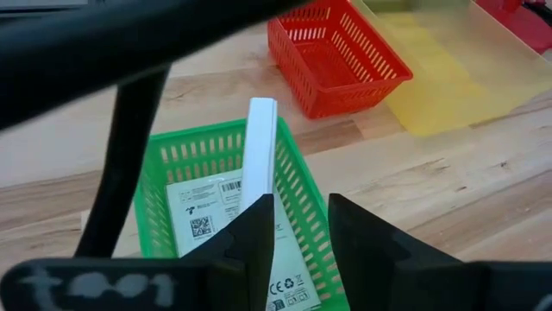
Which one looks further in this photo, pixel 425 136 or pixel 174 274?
pixel 425 136

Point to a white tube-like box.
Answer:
(260, 147)

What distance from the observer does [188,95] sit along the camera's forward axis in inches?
11.38

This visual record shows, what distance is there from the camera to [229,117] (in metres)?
0.286

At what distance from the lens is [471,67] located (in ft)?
1.295

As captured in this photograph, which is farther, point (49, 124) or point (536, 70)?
point (536, 70)

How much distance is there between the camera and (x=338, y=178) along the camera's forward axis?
275 millimetres

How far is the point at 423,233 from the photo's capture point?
26.2 centimetres

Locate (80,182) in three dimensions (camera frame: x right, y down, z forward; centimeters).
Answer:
(-15.6, 1.9, 21.9)

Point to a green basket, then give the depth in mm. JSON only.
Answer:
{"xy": [297, 176], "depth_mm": 204}

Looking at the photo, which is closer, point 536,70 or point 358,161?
point 358,161

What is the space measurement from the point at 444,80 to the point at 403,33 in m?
0.106

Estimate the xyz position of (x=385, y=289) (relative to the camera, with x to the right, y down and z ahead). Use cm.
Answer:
(2.5, 3.0, 6.4)

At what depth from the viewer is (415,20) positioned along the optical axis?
458 mm

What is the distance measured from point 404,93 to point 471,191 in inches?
5.11

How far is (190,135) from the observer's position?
0.200m

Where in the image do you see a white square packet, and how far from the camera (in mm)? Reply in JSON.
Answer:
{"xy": [203, 217], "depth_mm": 191}

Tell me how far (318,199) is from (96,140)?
0.650ft

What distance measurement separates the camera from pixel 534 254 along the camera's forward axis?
0.276 m

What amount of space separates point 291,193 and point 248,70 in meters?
0.180
